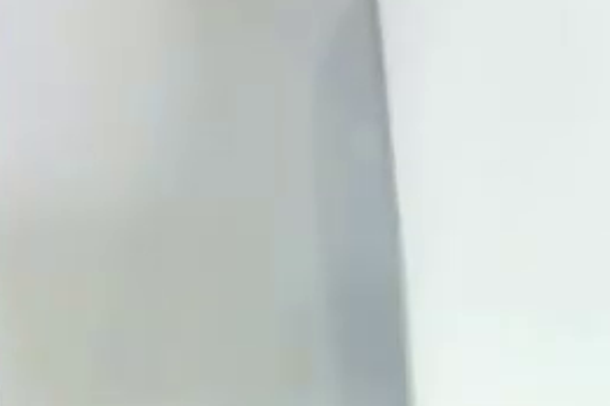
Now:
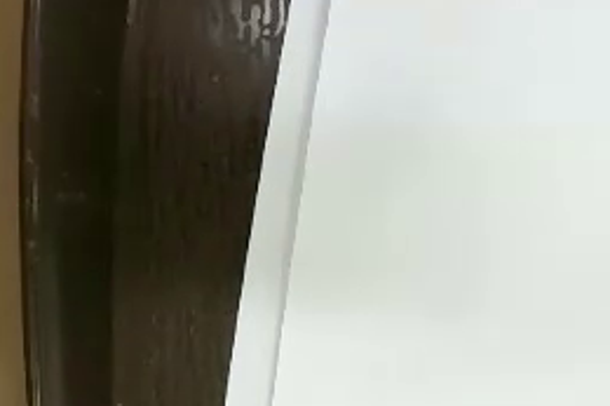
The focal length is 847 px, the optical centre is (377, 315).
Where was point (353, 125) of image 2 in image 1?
[86, 153]
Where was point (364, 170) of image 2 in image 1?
[109, 203]
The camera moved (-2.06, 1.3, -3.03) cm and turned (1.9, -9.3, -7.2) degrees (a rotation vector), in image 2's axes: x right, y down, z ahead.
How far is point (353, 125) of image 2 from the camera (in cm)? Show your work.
In image 1: (86, 153)
Lens distortion: too large to triangulate
Depth ~ 19.3 cm
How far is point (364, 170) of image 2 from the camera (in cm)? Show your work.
In image 1: (109, 203)
Lens distortion: too large to triangulate
Depth ~ 20.0 cm
